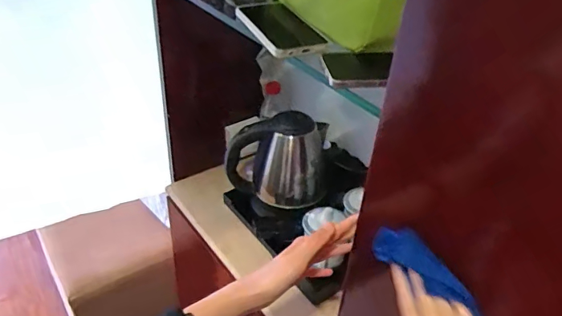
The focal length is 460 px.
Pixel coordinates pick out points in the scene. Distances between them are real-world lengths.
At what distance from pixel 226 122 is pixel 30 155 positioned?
424 mm

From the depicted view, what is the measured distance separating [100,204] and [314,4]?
69.4 cm

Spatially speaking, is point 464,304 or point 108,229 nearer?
point 464,304

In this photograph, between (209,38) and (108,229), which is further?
(108,229)

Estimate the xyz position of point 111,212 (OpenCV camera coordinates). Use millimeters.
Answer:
(-565, 181, 1528)

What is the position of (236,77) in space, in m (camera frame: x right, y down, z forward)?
(-0.103, -0.186, 1.057)

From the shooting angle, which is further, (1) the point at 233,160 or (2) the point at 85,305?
(2) the point at 85,305

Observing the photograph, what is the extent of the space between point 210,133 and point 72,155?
12.20 inches

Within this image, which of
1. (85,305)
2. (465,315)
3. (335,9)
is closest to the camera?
(465,315)

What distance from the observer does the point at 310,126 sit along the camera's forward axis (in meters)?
0.888

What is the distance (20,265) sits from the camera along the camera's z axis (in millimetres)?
1859

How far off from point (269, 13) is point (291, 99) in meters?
0.305

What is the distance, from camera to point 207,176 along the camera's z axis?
1.114 m

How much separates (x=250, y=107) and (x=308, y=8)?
18.21 inches

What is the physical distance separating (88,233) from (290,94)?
892 mm

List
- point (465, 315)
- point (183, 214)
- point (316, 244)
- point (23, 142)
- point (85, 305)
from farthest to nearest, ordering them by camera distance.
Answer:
1. point (85, 305)
2. point (183, 214)
3. point (23, 142)
4. point (316, 244)
5. point (465, 315)

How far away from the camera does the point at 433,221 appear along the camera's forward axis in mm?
758

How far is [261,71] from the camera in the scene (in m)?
1.049

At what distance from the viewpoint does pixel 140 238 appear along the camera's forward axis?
154.3 centimetres

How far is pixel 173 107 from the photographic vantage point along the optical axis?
106.2 cm

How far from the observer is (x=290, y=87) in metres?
1.080

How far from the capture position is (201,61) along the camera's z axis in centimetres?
102.6

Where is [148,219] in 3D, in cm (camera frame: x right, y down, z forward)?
(-45.6, 21.2, 157.8)
